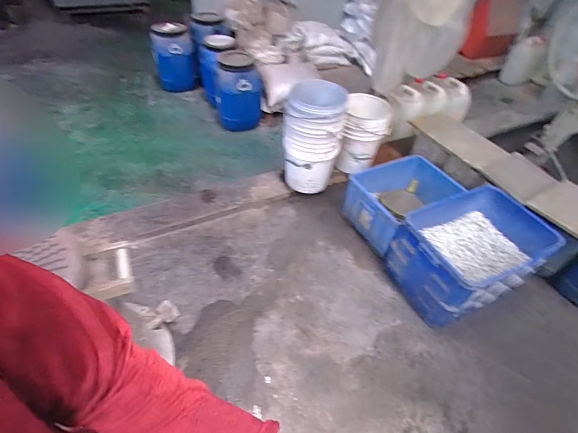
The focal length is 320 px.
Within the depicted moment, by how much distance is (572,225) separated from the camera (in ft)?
5.149

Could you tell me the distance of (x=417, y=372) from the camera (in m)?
1.328

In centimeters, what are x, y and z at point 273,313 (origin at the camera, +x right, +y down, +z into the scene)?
(-7.2, 44.9, 147.2)

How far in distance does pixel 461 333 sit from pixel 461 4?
1.730 m

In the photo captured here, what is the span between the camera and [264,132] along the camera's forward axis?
2.674m

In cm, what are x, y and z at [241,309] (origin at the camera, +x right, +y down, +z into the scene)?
(-21.9, 43.3, 147.0)

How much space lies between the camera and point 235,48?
250.6 cm

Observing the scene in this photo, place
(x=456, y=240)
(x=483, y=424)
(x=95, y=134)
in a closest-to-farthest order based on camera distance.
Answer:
(x=483, y=424) < (x=456, y=240) < (x=95, y=134)

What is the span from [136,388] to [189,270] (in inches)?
52.47

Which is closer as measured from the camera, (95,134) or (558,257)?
(558,257)

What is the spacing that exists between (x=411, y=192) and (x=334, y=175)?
20.18 inches

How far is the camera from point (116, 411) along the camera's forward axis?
30.4 centimetres

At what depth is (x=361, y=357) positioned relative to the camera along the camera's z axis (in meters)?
1.361

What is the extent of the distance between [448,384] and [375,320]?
0.369 m

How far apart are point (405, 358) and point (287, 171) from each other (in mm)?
1130

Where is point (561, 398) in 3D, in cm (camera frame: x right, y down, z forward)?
(110.5, 73.9, 128.6)

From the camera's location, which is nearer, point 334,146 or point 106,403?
point 106,403

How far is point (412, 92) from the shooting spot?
2570 mm

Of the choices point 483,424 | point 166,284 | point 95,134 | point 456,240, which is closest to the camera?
point 483,424

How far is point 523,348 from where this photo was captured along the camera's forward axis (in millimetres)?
1423

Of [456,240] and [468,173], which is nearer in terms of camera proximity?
[456,240]

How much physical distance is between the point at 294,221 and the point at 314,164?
1.177 feet

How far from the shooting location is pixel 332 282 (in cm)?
161.1
